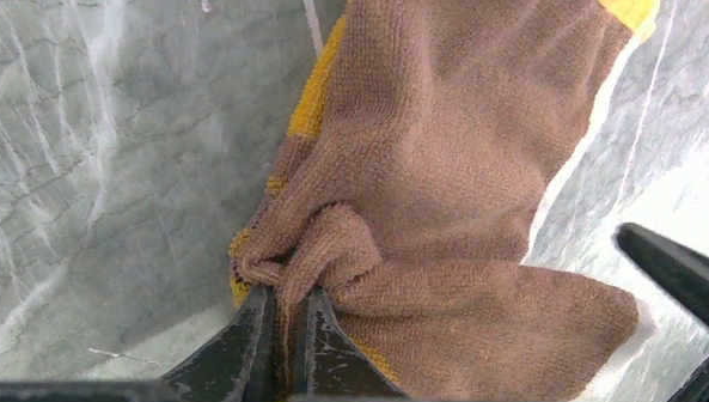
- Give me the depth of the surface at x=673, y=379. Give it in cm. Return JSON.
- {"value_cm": 45.4}
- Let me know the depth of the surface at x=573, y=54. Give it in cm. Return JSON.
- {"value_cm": 18.0}
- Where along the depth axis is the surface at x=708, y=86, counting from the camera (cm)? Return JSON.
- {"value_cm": 31.2}
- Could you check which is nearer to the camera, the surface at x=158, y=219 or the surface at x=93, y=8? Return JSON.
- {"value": "surface at x=93, y=8"}
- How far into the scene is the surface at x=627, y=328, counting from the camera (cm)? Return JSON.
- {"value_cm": 15.9}
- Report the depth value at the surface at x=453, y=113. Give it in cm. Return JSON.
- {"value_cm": 16.0}
